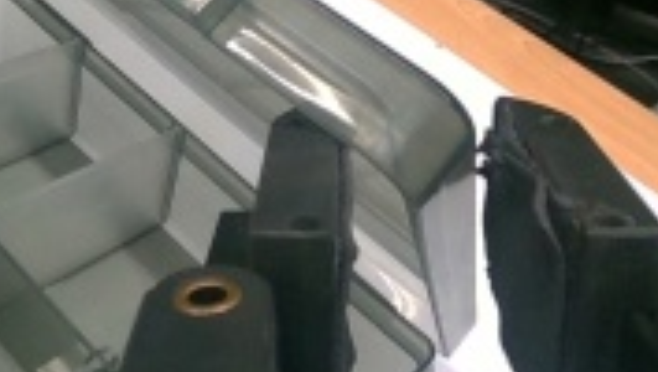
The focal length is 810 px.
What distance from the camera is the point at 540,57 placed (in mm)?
450

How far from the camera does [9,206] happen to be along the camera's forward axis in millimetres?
200

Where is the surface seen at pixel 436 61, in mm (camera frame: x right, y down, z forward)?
(51, -59, 376)

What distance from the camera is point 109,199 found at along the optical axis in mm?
230

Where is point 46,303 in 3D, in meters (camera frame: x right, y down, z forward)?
(-0.064, 0.026, 0.187)

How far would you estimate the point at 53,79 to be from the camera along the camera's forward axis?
0.253 meters

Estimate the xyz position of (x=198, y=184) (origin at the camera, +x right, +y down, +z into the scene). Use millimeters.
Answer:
(-39, -1, 245)

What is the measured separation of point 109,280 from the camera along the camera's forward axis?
245mm

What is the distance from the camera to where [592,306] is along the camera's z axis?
0.075m

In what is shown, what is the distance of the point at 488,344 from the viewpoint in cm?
26.7

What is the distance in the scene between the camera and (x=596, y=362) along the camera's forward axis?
0.077 m

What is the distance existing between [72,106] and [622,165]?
26.3 cm

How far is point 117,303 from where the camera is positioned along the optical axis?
0.240 m

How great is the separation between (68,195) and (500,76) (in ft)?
0.879
